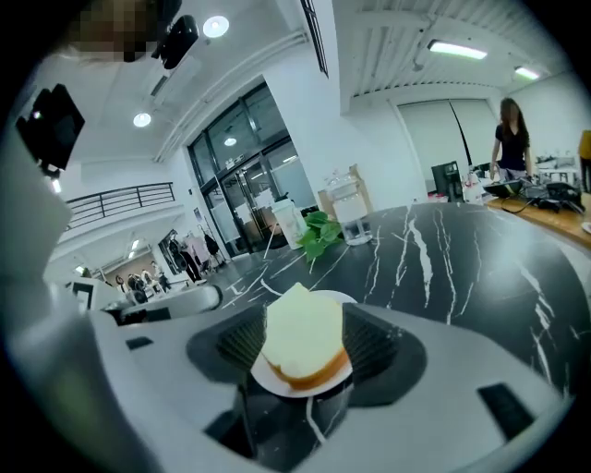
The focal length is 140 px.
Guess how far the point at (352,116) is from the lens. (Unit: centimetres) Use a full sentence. Seen from the camera, the point at (352,116) lies at a depth of 228.8 centimetres.
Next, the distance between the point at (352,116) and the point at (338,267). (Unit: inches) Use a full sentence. The distance of the point at (352,116) from the point at (338,267) is about 133.1 inches.
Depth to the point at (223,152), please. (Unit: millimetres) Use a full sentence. Measured from the camera, the point at (223,152) is 3502 millimetres away.
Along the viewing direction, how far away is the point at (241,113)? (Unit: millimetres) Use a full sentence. The range from the camera to the point at (241,113) is 3011 millimetres.
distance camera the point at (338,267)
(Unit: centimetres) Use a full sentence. From where the picture was taken, the point at (338,267) is about 28.7 centimetres away.
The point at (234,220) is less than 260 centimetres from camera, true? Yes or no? no
